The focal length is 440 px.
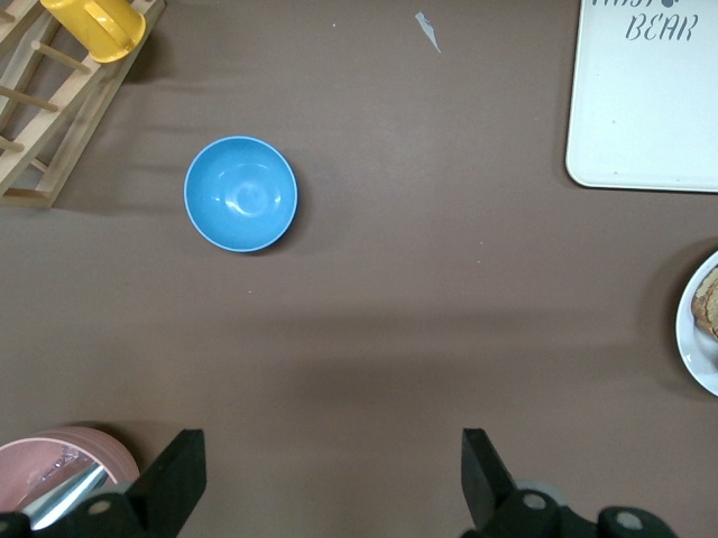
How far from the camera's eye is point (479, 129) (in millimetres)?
542

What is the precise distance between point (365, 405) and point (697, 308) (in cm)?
42.9

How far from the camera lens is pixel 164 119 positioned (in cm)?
55.0

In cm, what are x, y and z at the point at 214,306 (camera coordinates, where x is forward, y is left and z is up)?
(57.7, 19.6, -4.3)

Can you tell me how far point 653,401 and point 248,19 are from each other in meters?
0.72

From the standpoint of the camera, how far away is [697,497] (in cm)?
59.1

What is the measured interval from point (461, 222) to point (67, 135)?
50.4 centimetres

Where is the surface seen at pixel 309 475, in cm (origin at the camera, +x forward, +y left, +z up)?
(60.1, 7.4, -28.1)

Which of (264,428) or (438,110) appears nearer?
(438,110)

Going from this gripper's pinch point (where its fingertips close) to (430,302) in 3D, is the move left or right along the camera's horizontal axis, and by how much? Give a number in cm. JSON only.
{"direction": "right", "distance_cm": 9.9}

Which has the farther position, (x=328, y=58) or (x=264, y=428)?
(x=264, y=428)

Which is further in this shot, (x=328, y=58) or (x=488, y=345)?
(x=488, y=345)

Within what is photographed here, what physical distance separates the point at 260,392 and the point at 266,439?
68 mm

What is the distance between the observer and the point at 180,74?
1.780 feet

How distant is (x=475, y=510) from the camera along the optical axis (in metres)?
0.13

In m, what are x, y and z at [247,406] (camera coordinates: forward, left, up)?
(0.592, 0.157, -0.181)

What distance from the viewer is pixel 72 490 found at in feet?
1.81

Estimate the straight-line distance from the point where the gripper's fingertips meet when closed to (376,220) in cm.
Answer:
41.6

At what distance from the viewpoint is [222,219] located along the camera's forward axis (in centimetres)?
54.2

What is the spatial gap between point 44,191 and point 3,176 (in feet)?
0.24

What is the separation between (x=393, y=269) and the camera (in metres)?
0.56

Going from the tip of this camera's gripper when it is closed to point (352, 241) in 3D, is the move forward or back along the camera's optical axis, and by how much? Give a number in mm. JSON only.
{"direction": "forward", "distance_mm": 398}

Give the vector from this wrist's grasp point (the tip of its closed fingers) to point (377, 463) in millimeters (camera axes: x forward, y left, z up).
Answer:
(432, -31, -199)

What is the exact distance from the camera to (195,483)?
143 mm

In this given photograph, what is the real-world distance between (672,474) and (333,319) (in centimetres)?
50.8
